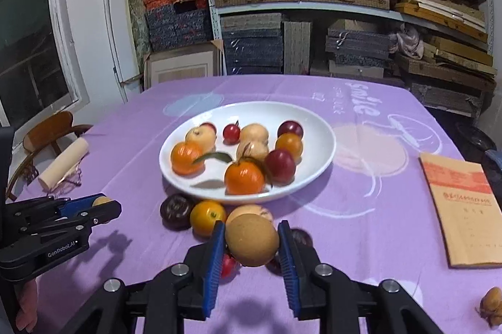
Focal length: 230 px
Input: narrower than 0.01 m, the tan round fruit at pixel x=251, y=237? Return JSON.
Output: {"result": false}
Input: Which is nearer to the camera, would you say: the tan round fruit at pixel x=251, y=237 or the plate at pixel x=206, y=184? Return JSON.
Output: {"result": "tan round fruit"}
